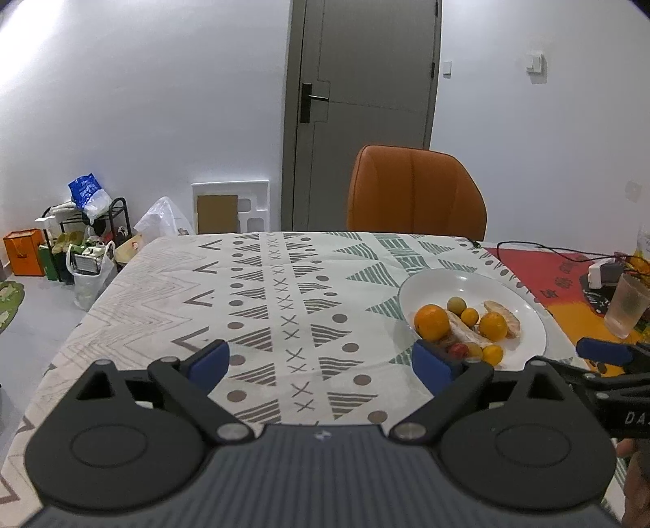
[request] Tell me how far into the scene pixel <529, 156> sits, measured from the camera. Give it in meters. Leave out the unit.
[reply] 0.92
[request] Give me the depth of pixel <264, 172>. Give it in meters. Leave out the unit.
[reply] 1.66
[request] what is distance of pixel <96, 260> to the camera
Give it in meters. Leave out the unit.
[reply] 1.29
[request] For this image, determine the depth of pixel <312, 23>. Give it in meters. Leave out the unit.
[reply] 1.25
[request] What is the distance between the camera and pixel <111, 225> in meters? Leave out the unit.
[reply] 1.43
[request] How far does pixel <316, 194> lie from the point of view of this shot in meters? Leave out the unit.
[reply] 1.77
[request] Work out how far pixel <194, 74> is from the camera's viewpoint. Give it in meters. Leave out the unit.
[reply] 1.30
